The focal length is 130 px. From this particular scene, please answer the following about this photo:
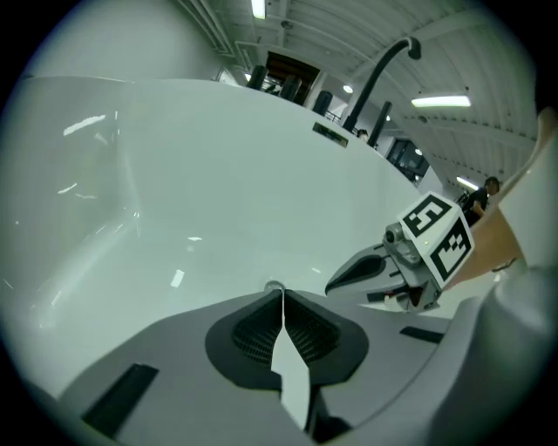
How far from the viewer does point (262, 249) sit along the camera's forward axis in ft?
1.335

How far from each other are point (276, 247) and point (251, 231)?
0.094 meters

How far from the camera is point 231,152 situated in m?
0.305

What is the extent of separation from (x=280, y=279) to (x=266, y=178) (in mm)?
314

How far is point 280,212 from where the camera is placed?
15.26 inches

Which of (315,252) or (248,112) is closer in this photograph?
(248,112)

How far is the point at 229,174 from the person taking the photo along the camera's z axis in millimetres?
328

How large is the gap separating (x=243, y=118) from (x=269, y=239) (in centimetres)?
34.4

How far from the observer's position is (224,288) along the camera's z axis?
0.366m

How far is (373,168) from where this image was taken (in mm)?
360

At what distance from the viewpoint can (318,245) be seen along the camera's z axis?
1.412 ft

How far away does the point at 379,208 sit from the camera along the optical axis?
0.423 meters

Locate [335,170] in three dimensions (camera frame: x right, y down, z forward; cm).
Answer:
(15.3, -16.1, 35.2)

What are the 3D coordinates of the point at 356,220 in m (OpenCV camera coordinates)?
(0.254, -0.016, 0.422)

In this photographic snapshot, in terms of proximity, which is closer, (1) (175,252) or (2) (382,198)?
(1) (175,252)

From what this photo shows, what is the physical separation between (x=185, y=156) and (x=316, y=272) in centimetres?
54.5

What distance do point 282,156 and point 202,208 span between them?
0.271m

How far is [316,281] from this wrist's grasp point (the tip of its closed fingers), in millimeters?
380

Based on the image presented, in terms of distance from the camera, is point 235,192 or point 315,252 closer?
point 235,192

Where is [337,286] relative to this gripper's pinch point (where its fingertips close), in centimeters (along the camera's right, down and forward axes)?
(6.7, 2.9, 5.3)

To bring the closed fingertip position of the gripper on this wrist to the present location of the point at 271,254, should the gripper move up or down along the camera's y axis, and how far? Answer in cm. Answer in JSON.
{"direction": "down", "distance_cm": 4.0}

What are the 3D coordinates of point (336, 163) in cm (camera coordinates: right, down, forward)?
(15.7, -17.9, 34.4)

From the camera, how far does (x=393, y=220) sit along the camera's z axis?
454 millimetres

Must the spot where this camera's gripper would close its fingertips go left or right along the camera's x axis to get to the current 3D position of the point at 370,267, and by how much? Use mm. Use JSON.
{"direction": "right", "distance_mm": 120}

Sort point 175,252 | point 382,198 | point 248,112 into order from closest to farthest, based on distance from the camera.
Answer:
point 248,112
point 175,252
point 382,198

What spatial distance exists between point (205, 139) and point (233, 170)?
11.2 centimetres

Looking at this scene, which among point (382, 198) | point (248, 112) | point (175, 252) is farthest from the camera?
point (382, 198)
